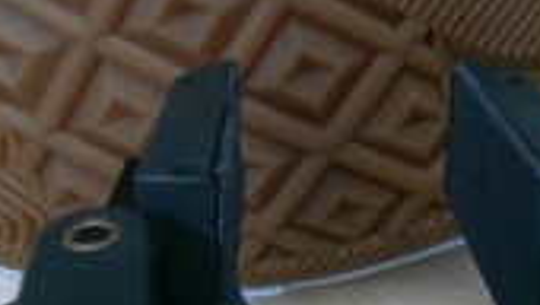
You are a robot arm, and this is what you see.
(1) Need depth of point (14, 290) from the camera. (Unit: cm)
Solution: It's about 17.5 cm away.
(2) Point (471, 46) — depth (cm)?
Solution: Maybe 11.9 cm.
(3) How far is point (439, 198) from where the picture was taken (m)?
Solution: It's roughly 0.139 m from the lens.
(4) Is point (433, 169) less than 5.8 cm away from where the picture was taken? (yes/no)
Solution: no
